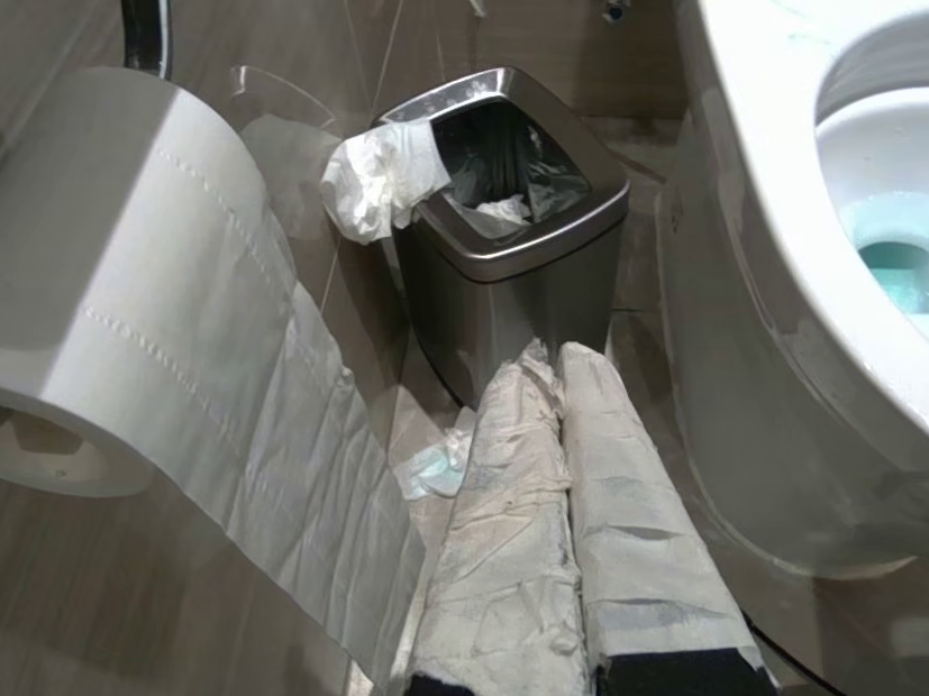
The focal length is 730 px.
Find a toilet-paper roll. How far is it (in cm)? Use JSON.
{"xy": [118, 318], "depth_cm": 17.6}
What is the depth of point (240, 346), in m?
0.23
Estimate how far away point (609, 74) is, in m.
1.06
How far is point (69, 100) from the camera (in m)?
0.20
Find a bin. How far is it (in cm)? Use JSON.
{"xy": [512, 287], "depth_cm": 64.6}
